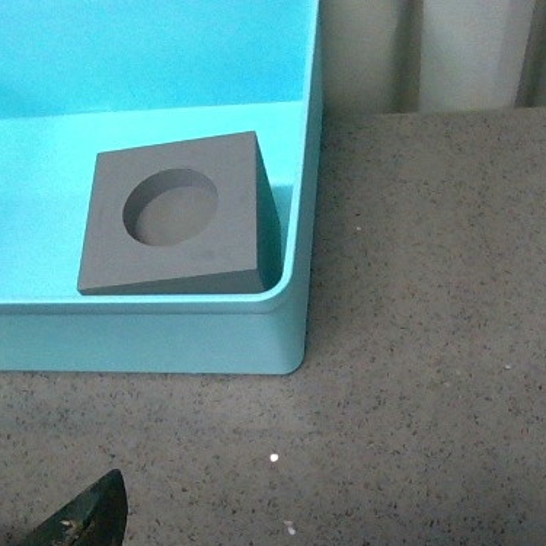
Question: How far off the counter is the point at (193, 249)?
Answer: 8.1cm

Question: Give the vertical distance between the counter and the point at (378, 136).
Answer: 0.0cm

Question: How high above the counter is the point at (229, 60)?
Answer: 4.1cm

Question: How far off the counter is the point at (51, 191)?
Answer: 0.0cm

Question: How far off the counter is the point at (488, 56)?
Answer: 3.7cm

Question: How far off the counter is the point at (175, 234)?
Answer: 7.0cm

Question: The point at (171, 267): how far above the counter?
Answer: 8.1cm

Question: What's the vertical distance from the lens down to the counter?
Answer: 30.3cm

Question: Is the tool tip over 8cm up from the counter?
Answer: yes

